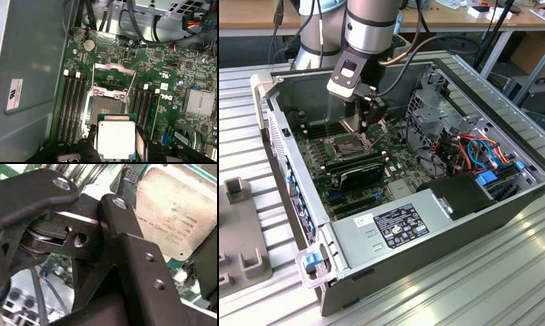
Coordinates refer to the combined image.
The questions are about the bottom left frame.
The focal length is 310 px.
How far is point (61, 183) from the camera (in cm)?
10.6
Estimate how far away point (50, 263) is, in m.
0.276
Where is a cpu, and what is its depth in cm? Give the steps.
Location: (181, 213)
Opposite edges: (137, 182), (212, 230)
Size in pixels = √((212 − 137)² + (230 − 182)²) = 89 px
Real size ≈ 4.5 cm
Depth = focal length × real size ÷ size in pixels = 310 × 4.5 ÷ 89 = 15.7 cm
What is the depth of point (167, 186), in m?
0.141
